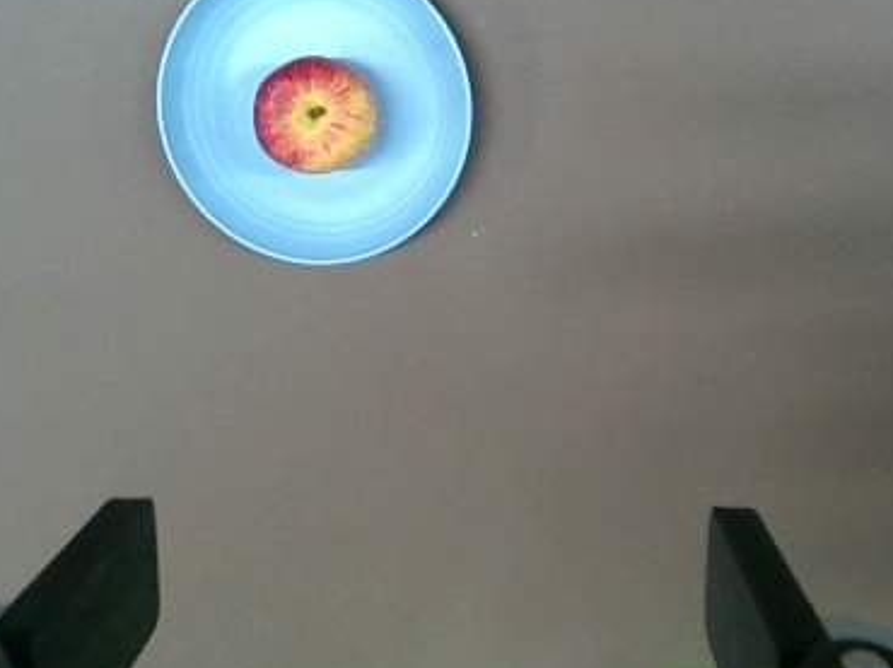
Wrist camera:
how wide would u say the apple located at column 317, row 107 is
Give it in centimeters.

Around 6.9 centimeters

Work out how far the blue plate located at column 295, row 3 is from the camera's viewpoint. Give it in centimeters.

Around 58.8 centimeters

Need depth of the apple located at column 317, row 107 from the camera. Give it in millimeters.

Around 541 millimeters

